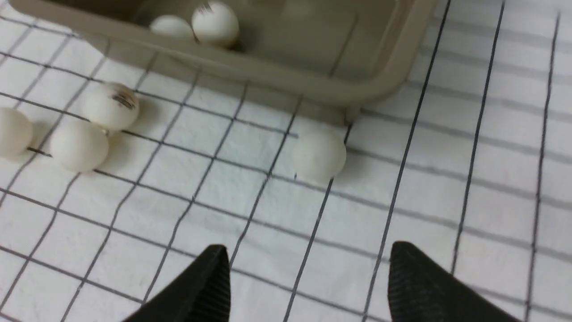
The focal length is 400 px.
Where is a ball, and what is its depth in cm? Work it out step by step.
Location: (80, 143)
Edge pixels: (75, 171), (83, 121)
Apparent span = sqrt((83 - 75)**2 + (171 - 121)**2) = 51 px
Physical span ~ 3.8 cm
Depth = focal length * physical span / apparent span = 400 * 3.8 / 51 = 29.8 cm
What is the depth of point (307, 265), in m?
0.269
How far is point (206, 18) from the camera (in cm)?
32.9
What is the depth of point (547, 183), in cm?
28.2
